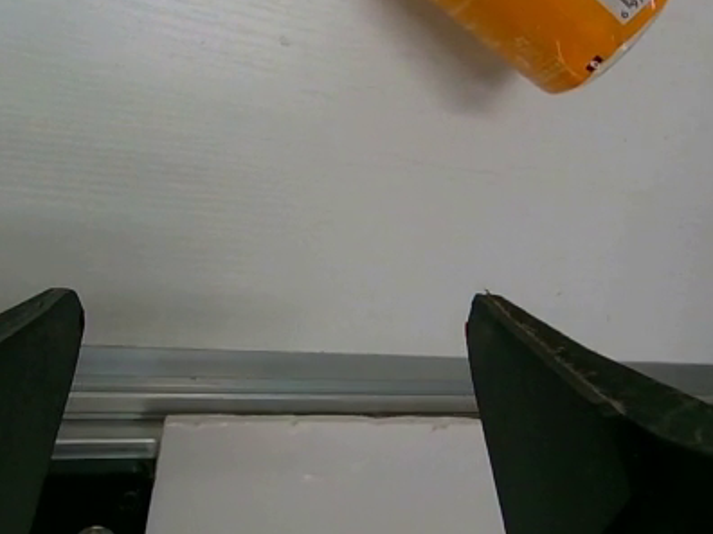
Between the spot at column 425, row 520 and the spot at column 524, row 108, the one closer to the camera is the spot at column 524, row 108.
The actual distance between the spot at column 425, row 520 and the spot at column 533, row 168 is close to 7.4 in.
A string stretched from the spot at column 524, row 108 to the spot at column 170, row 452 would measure 8.6 in.
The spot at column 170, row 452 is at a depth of 12.0 in.
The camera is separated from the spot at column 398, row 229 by 12.4 in.
